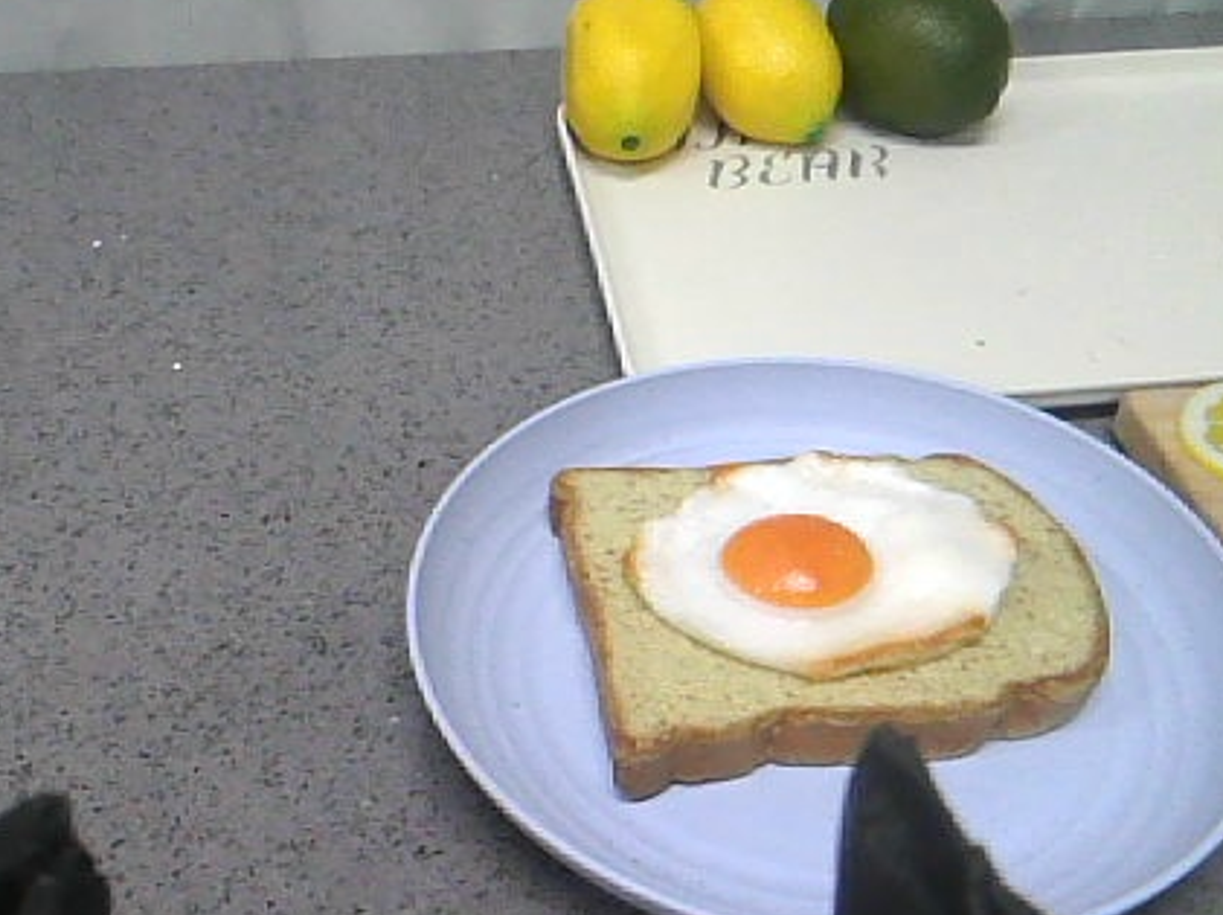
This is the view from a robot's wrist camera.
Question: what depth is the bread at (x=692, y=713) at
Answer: 14.1 in.

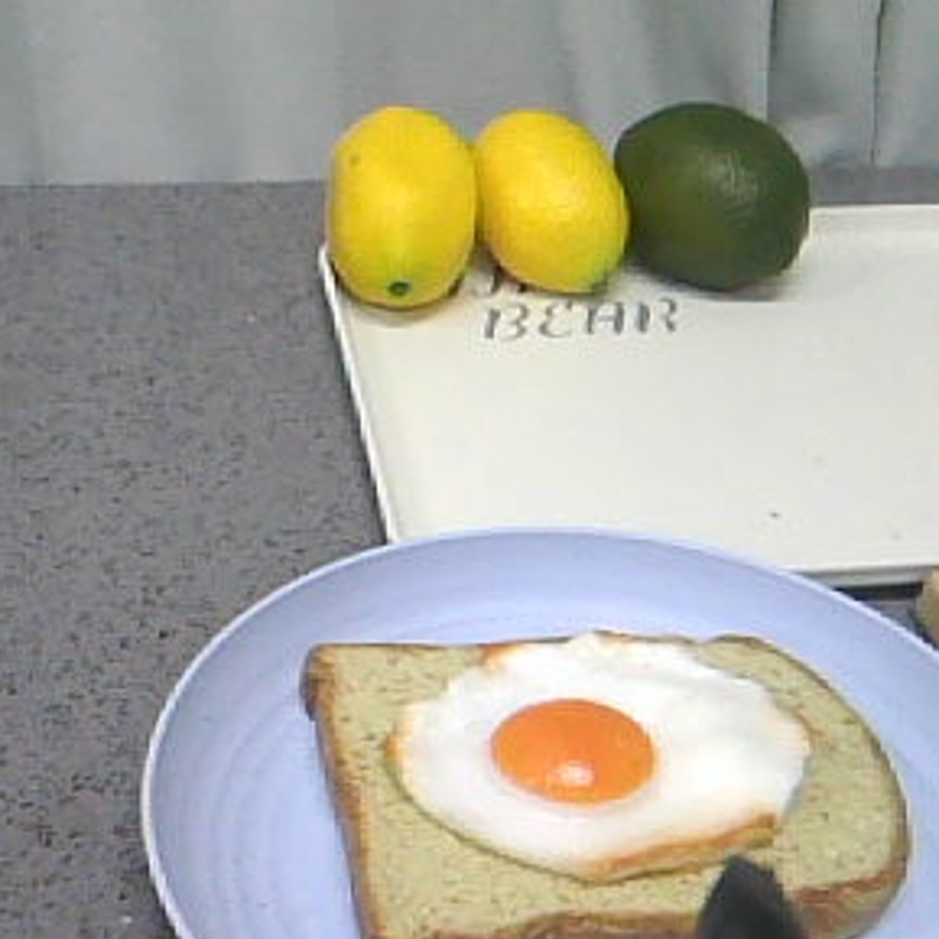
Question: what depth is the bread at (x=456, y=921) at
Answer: 14.3 in.

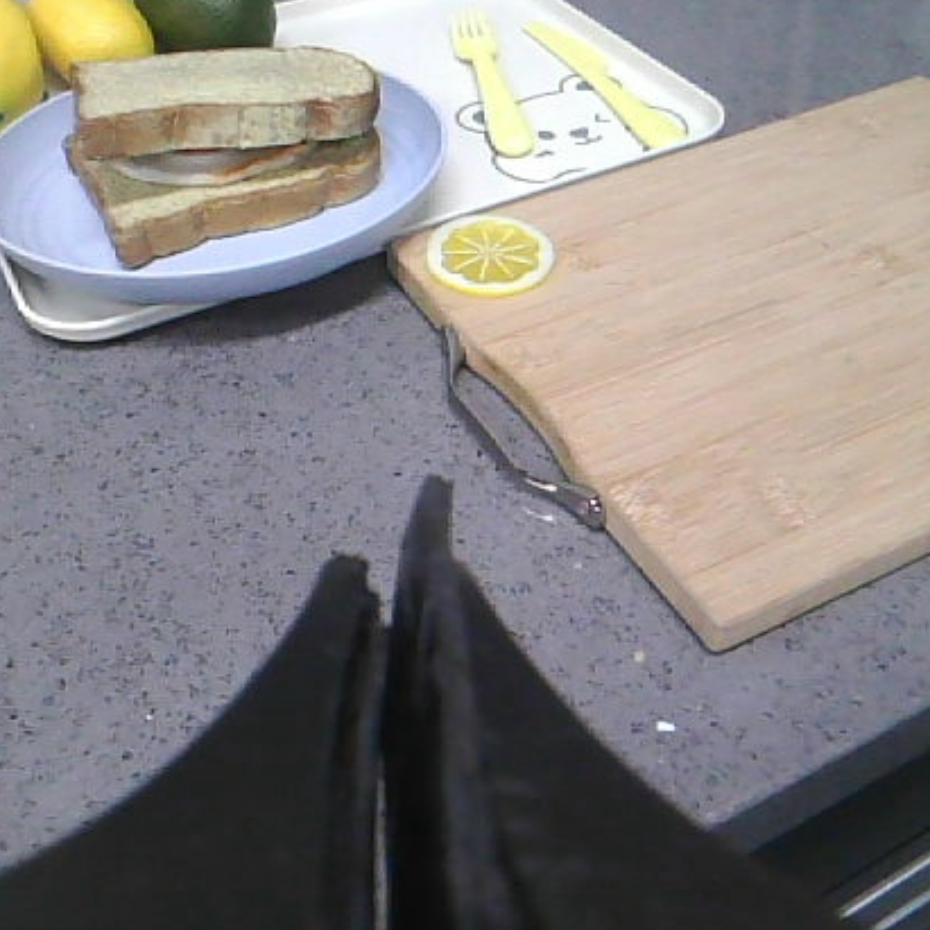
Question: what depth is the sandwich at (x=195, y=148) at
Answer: 19.6 in.

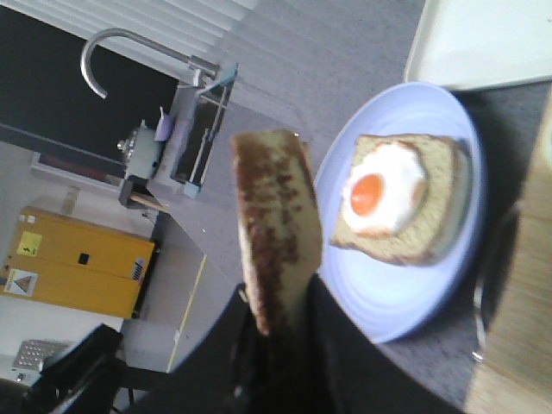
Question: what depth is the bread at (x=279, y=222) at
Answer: 3.7 in.

